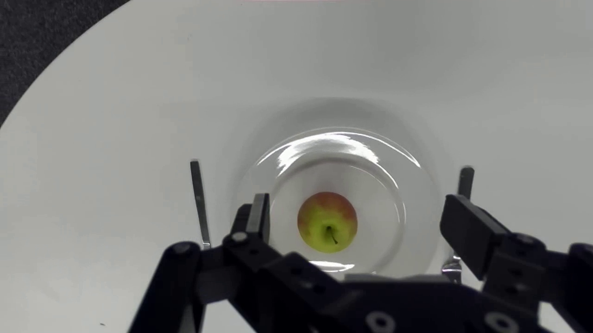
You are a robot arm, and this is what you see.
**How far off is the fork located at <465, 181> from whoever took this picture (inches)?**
Looks like 15.3 in.

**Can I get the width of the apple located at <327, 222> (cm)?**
About 6.4 cm.

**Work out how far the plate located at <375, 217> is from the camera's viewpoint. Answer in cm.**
I'd say 39.8 cm.

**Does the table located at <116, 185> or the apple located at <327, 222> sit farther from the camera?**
The more distant is the table.

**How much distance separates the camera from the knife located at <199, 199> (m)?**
0.406 m from the camera.

